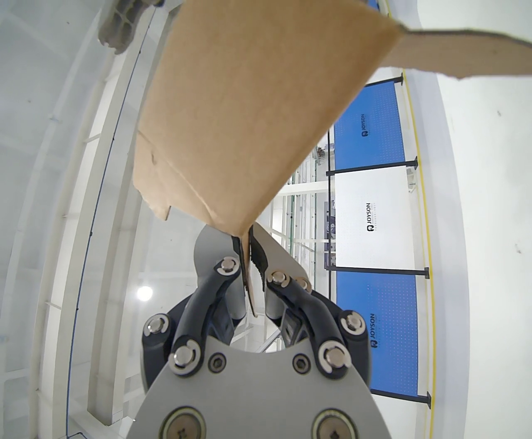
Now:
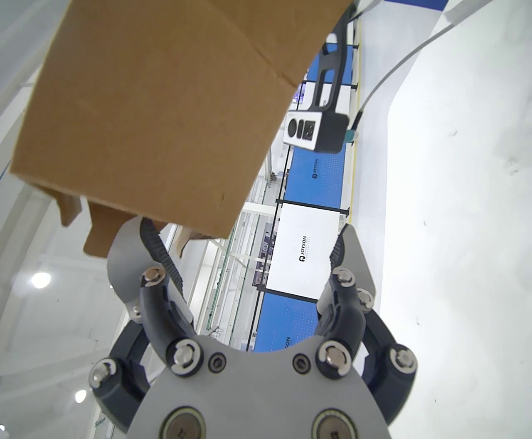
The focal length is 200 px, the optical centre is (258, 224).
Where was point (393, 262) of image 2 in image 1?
[472, 185]
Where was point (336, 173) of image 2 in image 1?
[390, 122]
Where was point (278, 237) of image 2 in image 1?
[337, 211]
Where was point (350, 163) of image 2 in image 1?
[406, 105]
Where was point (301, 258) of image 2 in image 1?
[370, 228]
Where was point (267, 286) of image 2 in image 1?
[338, 264]
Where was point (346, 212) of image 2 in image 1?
[414, 163]
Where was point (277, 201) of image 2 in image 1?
[328, 173]
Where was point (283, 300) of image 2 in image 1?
[358, 276]
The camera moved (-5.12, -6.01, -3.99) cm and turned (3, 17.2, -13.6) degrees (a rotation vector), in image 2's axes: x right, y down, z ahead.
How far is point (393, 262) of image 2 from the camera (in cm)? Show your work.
Same point in image 1: (472, 185)
Lens distortion: too large to triangulate
Depth ≈ 43.8 cm
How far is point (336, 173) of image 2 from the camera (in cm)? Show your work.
Same point in image 1: (390, 122)
Lens distortion: small
With the camera's turn undone = (390, 122) rotated by (-3, -17.2, 13.6) degrees = (330, 170)
Parallax in x = 330 − 336 = -6 px, too small to triangulate
Depth ≈ 319.5 cm
